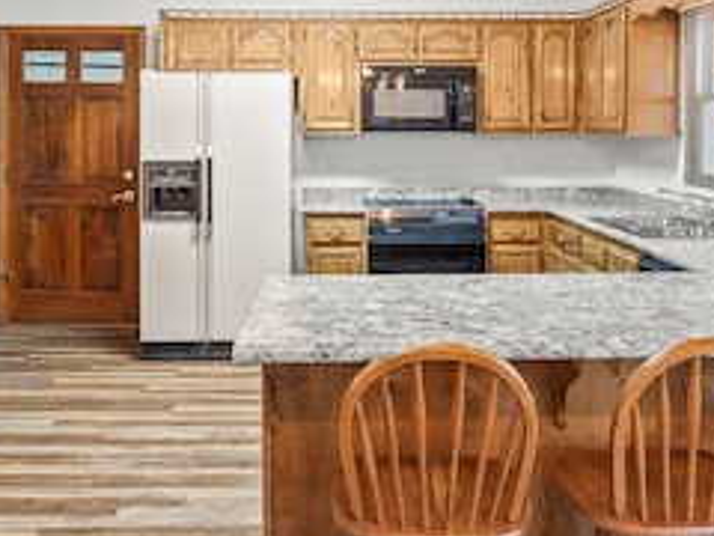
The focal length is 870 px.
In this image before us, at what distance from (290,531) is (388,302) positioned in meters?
0.66

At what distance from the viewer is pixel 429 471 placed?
6.58 feet

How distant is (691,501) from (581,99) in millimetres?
4201

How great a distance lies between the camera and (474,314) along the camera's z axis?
2327 mm

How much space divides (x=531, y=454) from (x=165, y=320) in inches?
148

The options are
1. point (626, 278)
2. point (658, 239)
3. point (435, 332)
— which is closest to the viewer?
point (435, 332)

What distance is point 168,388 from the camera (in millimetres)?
4753

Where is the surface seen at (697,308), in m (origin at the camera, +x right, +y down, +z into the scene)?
(0.93, 0.10, 2.40)

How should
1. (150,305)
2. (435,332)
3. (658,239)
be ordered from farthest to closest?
(150,305)
(658,239)
(435,332)

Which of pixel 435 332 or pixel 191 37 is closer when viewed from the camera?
pixel 435 332

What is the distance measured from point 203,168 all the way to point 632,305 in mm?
3273

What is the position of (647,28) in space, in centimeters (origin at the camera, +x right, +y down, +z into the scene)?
(162, -135, 471)

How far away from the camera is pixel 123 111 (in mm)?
5982

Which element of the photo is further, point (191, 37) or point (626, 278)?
point (191, 37)

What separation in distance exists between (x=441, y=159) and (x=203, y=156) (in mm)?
1797

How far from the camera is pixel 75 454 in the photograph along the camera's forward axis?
12.6 feet

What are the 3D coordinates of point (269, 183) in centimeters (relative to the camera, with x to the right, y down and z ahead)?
(-53, -53, 518)

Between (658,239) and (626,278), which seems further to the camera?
(658,239)

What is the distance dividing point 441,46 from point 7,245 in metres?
3.32

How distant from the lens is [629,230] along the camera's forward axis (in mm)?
4258

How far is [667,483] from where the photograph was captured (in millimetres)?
1848

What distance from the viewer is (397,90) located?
18.5 ft

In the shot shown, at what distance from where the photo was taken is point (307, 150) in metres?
6.08
